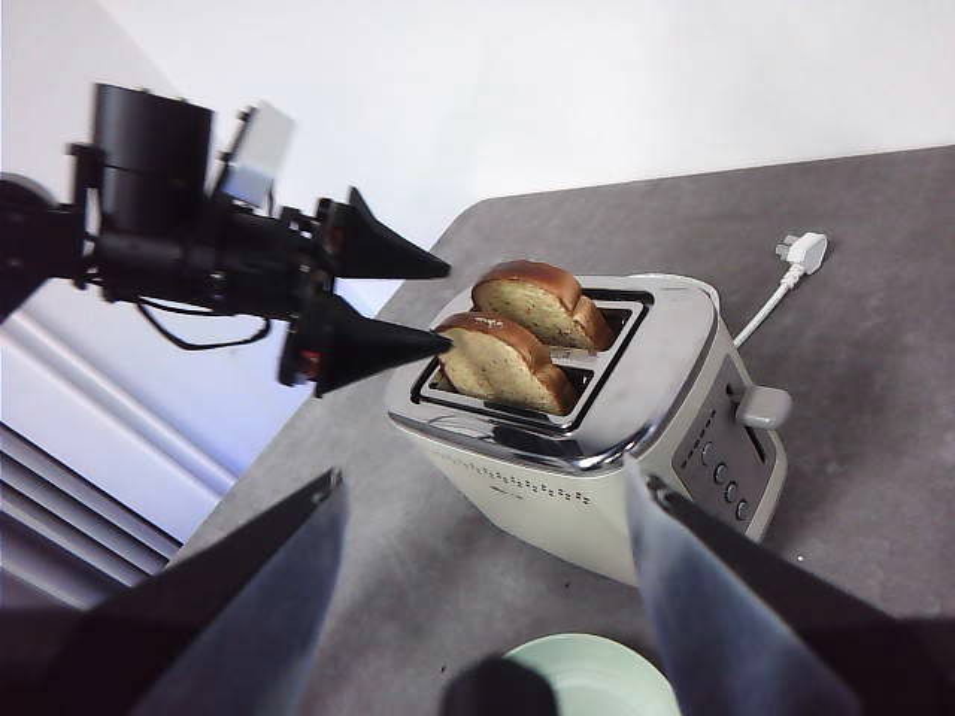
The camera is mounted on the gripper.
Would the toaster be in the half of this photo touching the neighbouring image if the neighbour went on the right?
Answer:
yes
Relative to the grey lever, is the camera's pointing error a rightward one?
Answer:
no
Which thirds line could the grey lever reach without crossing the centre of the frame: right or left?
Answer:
right
